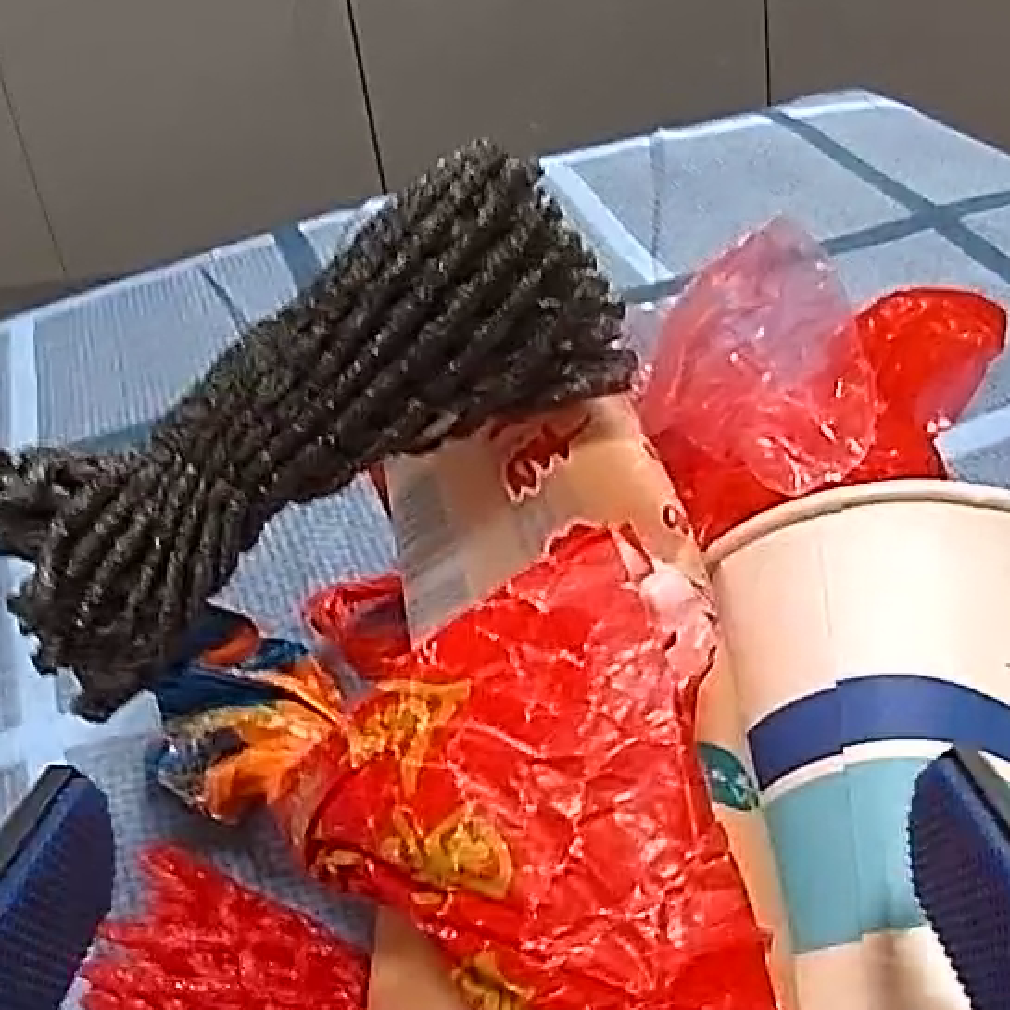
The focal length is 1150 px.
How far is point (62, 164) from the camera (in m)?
1.25
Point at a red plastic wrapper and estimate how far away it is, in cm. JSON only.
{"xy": [773, 397], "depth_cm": 19.5}
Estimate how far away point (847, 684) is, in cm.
15.7
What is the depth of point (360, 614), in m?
0.24
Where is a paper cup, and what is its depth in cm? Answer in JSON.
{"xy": [897, 623], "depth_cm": 15.9}
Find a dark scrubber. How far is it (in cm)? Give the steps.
Position in the image: (466, 306)
Edge pixels: (10, 600), (581, 241)
Size in pixels = sqrt((581 - 10)^2 + (600 - 241)^2) = 674 px
Physical size ≈ 11.0 cm
Distance from the camera = focal length * physical size / size in pixels = 1150 * 11.0 / 674 = 18.8 cm
